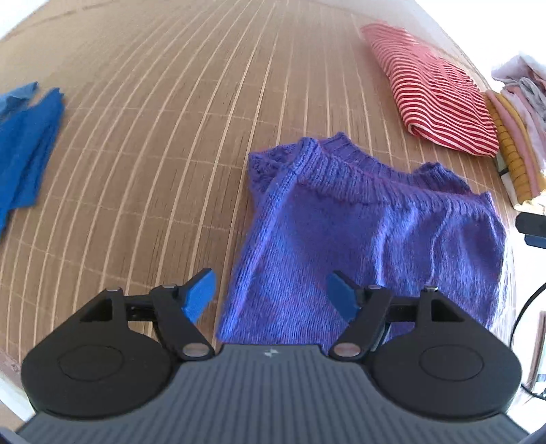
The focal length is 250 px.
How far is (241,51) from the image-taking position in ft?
1.044

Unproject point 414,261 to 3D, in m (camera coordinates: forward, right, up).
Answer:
(0.191, 0.117, -0.032)

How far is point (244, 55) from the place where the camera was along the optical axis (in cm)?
31.5

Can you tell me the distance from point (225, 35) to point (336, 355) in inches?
17.79

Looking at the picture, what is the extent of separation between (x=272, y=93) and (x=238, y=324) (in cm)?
26.3

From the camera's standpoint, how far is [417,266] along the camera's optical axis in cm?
19.0

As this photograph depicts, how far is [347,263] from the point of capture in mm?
196

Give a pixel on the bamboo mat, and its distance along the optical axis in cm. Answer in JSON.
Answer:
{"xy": [153, 154], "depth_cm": 23.2}

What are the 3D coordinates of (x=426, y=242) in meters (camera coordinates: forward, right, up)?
(0.197, 0.133, -0.016)

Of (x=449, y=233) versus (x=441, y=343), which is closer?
(x=441, y=343)

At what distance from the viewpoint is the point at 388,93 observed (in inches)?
13.19

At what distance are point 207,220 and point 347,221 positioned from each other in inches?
4.63

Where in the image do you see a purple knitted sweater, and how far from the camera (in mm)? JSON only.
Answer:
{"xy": [357, 232], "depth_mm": 201}

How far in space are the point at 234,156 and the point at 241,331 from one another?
0.529 ft

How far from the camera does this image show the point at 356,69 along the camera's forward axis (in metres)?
0.349

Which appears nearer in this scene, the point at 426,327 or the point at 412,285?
the point at 426,327

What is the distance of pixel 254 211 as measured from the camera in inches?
8.79

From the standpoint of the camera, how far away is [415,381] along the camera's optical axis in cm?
4.7

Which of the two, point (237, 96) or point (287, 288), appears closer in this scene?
point (287, 288)
